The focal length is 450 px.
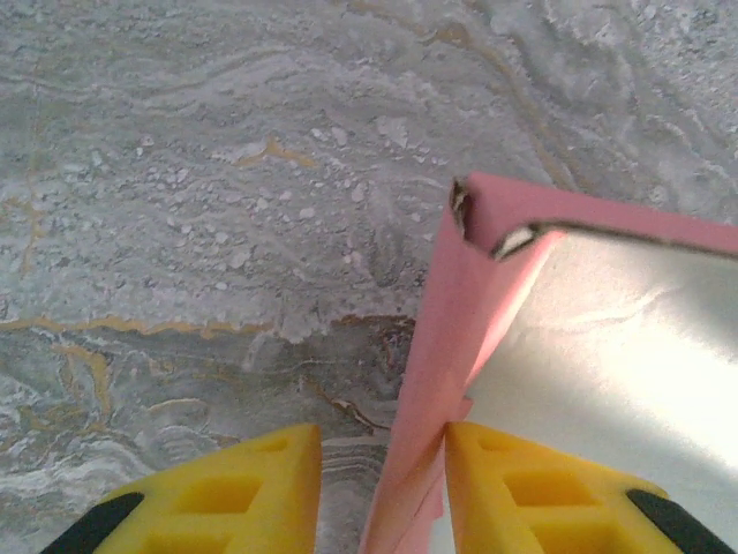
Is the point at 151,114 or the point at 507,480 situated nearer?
the point at 507,480

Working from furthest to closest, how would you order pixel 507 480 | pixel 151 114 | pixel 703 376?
1. pixel 703 376
2. pixel 151 114
3. pixel 507 480

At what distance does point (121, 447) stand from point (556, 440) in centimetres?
12.8

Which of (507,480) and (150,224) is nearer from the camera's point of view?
(507,480)

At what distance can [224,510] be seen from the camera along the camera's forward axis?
0.237ft

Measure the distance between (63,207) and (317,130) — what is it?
71 millimetres

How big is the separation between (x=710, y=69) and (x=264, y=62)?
14.2 cm

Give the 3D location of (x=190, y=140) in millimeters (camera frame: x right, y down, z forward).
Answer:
(-50, -38, 123)

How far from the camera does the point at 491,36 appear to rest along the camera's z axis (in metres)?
0.135

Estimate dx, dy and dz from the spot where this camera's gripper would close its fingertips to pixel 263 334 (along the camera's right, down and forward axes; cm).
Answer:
(-3.3, -1.9, 3.6)

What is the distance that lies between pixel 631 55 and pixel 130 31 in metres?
0.148

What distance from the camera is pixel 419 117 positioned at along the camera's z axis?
13.3 centimetres

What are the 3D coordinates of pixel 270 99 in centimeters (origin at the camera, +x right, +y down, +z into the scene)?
(-2.9, -5.0, 12.6)

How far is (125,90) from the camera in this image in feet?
0.394

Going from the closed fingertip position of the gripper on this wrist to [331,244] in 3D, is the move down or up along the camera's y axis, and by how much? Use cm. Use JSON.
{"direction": "up", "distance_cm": 4.5}

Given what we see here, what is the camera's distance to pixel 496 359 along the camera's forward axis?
5.29 inches

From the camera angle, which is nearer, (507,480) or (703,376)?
(507,480)

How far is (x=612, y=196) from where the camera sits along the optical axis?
0.143 meters

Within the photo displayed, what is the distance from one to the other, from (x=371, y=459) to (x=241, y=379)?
0.149ft

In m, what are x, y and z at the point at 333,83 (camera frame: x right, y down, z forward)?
(-0.012, -0.055, 0.128)

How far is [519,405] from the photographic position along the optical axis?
137 millimetres

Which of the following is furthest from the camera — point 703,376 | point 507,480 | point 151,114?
point 703,376

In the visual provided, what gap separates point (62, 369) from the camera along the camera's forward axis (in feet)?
0.397

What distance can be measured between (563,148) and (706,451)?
11.2 centimetres

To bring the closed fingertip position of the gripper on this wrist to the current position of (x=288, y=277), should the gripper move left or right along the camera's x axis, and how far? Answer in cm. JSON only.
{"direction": "left", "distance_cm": 2.6}

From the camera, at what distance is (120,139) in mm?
121

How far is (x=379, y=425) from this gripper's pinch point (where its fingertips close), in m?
0.043
